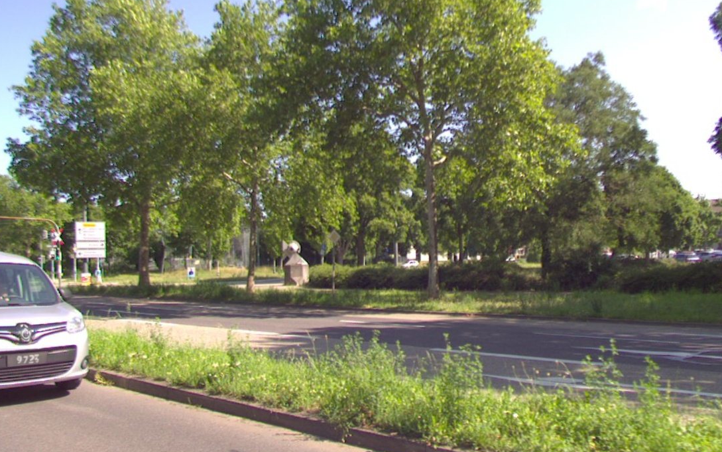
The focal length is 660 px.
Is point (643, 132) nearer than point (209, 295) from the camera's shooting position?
Yes

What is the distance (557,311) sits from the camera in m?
18.2

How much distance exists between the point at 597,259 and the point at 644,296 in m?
7.08

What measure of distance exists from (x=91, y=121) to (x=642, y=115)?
104 feet

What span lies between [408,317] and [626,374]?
11.9 m

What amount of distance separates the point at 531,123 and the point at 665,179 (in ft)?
42.8

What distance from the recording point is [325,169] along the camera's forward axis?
100 ft

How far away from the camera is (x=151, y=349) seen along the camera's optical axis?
32.7 feet

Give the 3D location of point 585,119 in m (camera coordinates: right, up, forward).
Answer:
(11.52, 5.27, 33.70)

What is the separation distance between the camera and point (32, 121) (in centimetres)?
3970

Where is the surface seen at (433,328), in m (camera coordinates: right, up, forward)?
(1.78, -2.44, 15.99)

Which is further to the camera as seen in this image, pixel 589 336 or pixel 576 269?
pixel 576 269

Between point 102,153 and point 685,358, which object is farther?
point 102,153

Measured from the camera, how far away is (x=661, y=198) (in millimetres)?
31726

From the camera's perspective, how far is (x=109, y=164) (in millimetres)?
39067

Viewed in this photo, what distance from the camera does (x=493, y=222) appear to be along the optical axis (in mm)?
31074

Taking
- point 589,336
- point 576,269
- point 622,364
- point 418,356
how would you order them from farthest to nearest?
point 576,269 → point 589,336 → point 418,356 → point 622,364

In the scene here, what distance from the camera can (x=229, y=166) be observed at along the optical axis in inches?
1258

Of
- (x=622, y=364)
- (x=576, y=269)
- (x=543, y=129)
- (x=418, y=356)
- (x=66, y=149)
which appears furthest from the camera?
(x=66, y=149)

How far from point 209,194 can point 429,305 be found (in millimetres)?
19104

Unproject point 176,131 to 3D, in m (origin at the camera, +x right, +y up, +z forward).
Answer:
(-7.76, 3.85, 28.61)

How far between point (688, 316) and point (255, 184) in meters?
22.0

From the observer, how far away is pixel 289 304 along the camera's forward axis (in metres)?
26.3
